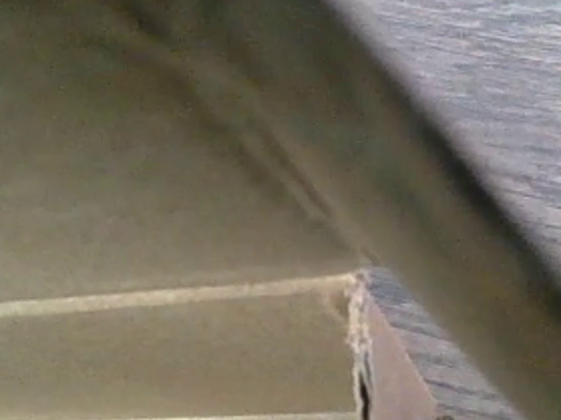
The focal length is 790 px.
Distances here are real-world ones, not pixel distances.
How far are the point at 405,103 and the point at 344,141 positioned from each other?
0.021m

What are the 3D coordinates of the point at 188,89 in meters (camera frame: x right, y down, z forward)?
(-0.030, -0.040, 0.263)

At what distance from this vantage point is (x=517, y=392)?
17.6 cm

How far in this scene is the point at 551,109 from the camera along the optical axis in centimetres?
20.9

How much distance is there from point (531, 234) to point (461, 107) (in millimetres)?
46

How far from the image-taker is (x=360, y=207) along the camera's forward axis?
0.216 meters

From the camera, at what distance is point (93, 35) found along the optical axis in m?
0.282

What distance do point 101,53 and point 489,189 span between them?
147 millimetres

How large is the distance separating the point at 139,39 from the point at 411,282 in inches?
5.42

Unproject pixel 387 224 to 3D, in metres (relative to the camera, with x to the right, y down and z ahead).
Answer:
(0.029, 0.004, 0.210)

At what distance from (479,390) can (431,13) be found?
121 millimetres

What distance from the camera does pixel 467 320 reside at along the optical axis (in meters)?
0.188

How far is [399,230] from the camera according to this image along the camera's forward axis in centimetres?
20.8

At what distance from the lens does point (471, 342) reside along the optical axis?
18.5 cm

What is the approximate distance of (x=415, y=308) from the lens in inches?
7.64

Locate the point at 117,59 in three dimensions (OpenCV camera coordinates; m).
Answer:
(-0.055, -0.052, 0.276)

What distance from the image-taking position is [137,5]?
0.916ft
